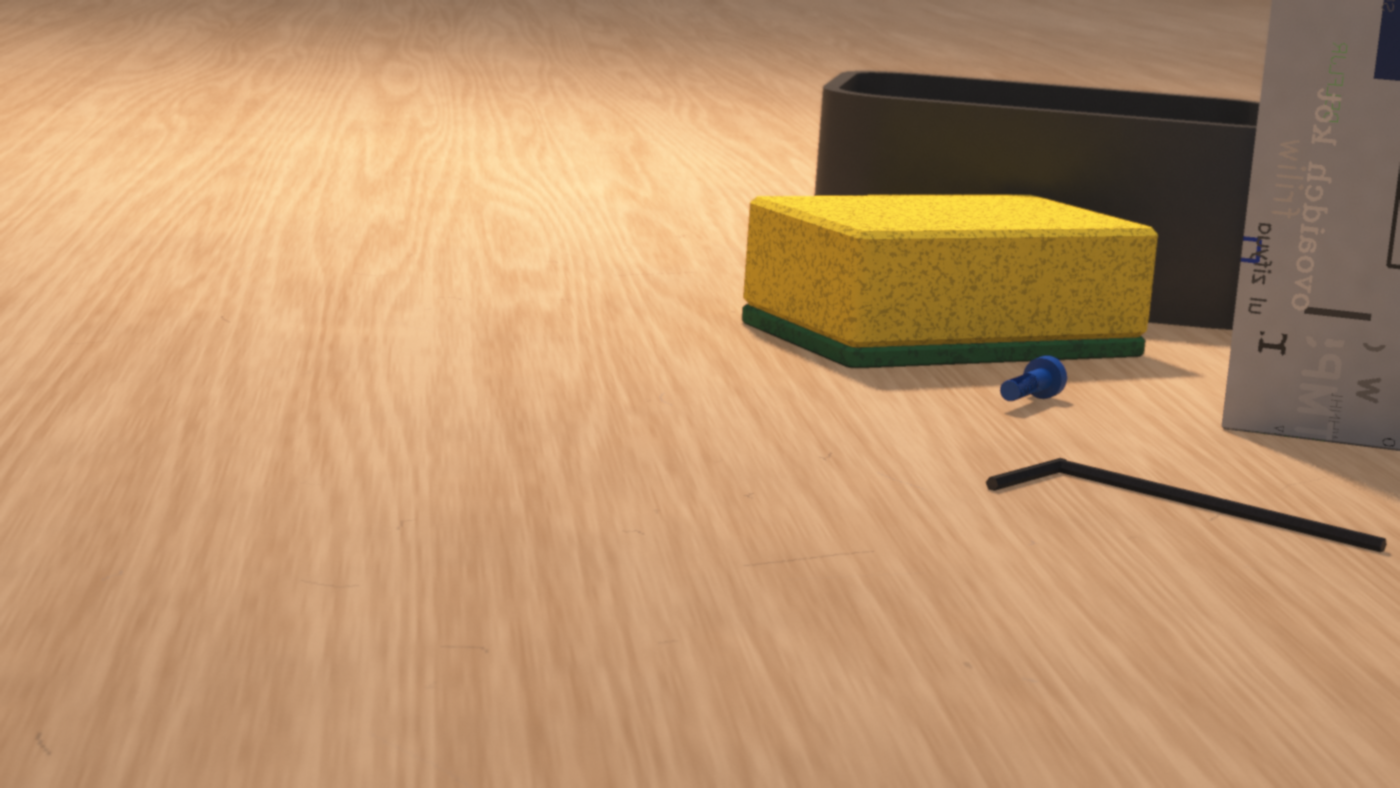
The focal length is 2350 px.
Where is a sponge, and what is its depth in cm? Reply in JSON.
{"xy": [946, 279], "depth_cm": 67.2}
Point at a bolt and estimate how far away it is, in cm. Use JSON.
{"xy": [1036, 380], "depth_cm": 63.2}
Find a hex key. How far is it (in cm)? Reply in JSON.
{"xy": [1188, 500], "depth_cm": 54.0}
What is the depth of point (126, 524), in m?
0.469
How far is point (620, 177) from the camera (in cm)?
103.7
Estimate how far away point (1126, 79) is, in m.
1.793
